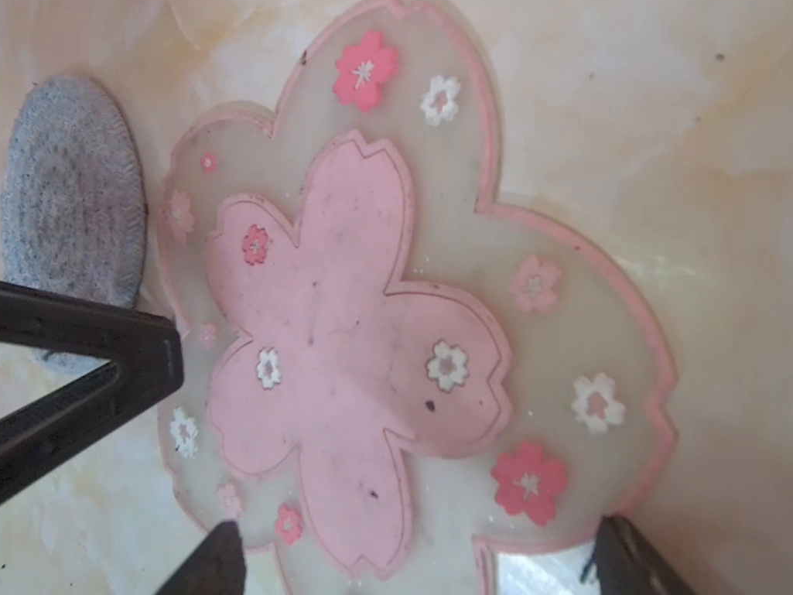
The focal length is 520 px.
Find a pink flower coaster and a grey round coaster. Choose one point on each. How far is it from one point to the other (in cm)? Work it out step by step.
Pink flower coaster: pixel (428, 387), depth ≈ 11.6 cm
Grey round coaster: pixel (73, 206), depth ≈ 19.1 cm
Difference across the image ≈ 13.7 cm
Depth difference = 19.1 - 11.6 = 7.5 cm
Total distance = √(difference across the image² + depth difference²) = √(13.7² + 7.5²) = 15.6 cm
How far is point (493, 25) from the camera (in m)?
0.108
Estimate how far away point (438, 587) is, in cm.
11.6
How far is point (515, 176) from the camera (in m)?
0.105
